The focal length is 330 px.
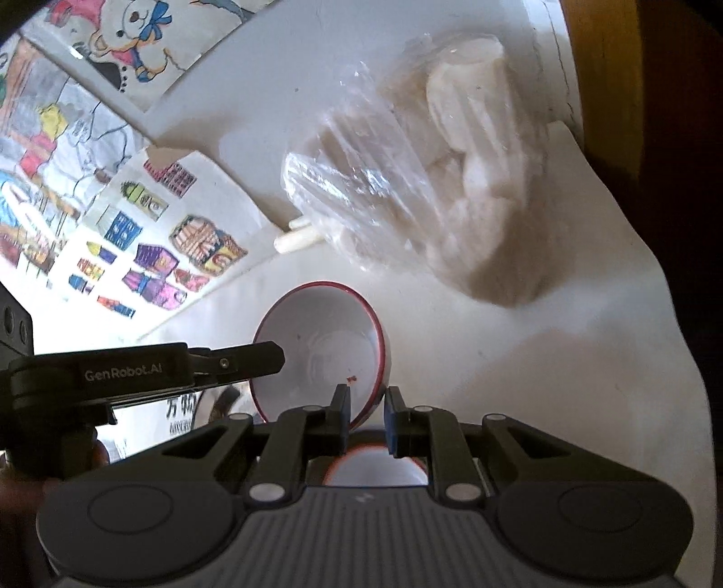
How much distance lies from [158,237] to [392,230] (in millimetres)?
337

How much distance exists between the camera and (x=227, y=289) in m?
0.459

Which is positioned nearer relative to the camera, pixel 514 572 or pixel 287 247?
pixel 514 572

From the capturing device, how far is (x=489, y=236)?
19.0cm

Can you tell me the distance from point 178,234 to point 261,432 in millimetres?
386

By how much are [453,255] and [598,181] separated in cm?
18.9

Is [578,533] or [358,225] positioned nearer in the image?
[578,533]

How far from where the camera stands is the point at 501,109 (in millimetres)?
170

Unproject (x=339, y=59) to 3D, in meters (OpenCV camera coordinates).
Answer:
(-0.021, -0.228, 0.235)

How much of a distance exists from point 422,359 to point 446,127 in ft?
0.580

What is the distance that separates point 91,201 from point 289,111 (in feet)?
0.887

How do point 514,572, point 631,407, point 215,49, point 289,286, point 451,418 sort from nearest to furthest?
point 514,572 < point 451,418 < point 631,407 < point 215,49 < point 289,286

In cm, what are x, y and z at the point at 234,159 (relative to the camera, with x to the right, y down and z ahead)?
(-13.7, -16.4, 30.9)

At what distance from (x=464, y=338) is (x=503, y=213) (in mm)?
106

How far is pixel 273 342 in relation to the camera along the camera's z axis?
16.9cm

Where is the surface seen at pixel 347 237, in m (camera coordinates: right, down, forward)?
(-0.014, -0.067, 0.285)

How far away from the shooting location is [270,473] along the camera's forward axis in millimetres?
61

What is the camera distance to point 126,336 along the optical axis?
0.555 m

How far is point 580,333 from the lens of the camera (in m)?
0.207

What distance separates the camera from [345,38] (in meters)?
0.217

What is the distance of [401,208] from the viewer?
199 millimetres

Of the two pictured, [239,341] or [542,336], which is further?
[239,341]

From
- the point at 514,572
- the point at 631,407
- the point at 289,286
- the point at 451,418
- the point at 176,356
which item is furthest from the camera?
the point at 289,286
